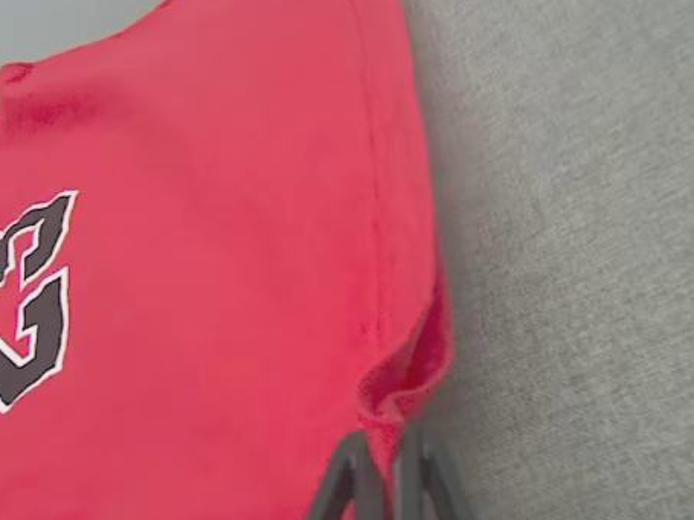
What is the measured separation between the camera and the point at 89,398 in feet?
0.652

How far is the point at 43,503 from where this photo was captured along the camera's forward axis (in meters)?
0.186

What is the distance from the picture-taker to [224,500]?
0.151 metres

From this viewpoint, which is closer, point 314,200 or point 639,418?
point 639,418

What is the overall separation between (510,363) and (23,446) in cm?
13.8

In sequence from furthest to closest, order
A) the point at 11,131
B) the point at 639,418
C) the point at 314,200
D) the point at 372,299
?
the point at 11,131 → the point at 314,200 → the point at 372,299 → the point at 639,418

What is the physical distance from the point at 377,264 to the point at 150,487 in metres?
0.072

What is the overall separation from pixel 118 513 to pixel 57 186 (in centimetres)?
14.4

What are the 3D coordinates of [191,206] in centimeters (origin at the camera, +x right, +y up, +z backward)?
(-4.3, 1.4, -21.8)

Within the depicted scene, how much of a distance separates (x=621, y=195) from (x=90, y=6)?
58.0 cm

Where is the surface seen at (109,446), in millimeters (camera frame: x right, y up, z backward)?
(-59, -46, -185)

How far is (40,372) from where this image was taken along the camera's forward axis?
0.218 m

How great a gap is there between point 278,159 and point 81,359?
7.7 cm

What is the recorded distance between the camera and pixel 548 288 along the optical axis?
14.4cm

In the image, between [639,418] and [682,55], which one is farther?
[682,55]

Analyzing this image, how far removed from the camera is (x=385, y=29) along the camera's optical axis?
20.8cm

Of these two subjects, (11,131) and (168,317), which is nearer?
(168,317)

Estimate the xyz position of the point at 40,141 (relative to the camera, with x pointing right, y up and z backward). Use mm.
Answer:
(-119, 45, -310)

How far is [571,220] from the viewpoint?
5.89 inches

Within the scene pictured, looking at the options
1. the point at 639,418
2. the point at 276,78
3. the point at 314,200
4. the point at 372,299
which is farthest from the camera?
the point at 276,78

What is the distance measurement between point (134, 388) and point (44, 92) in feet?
0.535

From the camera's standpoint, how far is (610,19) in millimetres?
175

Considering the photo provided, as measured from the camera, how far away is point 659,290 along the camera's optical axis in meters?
0.130
